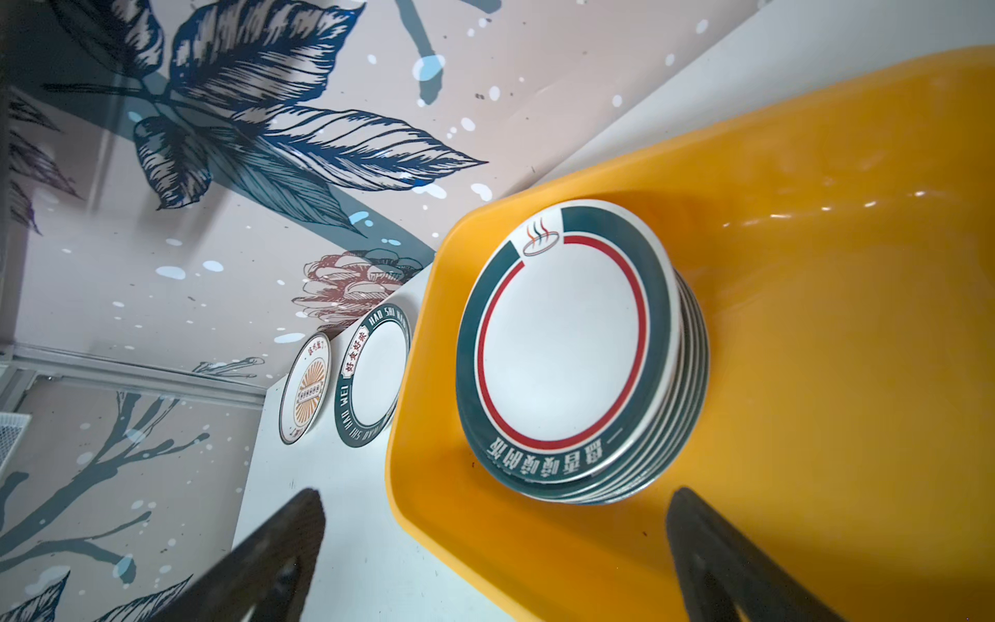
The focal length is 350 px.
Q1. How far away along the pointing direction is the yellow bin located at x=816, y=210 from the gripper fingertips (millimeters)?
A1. Close to 137 mm.

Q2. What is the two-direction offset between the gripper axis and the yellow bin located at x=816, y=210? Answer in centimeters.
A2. Move 19 cm to the right and 4 cm up.

